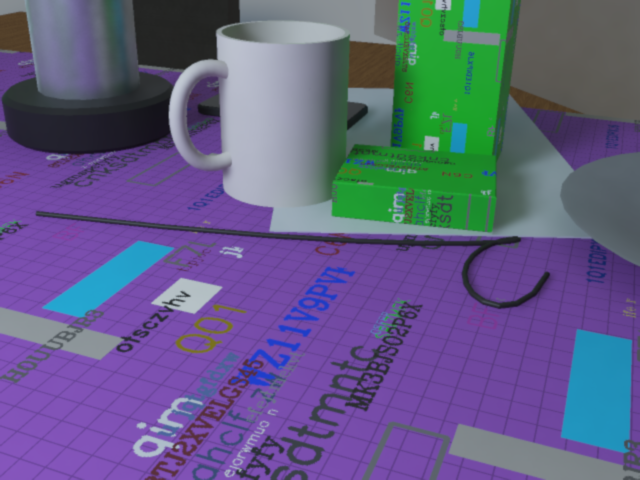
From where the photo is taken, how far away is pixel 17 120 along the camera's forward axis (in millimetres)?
549

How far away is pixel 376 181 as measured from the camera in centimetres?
44.3

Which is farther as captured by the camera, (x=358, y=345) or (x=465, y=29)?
(x=465, y=29)

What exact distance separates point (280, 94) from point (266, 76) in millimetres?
13

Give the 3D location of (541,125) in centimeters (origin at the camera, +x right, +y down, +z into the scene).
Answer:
(19.1, -9.9, 63.7)

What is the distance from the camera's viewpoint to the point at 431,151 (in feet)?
1.625

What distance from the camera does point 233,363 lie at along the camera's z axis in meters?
0.313

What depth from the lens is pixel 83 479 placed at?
0.823 ft

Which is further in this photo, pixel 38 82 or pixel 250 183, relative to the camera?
pixel 38 82

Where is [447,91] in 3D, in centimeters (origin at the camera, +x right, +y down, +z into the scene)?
(8.5, -9.9, 49.5)

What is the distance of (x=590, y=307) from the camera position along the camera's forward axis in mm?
360

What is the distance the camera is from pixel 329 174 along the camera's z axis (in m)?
0.467

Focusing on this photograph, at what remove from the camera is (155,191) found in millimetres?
487

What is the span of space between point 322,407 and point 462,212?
0.607 feet

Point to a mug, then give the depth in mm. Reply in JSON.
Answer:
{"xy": [273, 111], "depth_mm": 437}

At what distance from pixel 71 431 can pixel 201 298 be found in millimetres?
104

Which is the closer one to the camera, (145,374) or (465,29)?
(145,374)

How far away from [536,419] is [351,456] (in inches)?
2.95
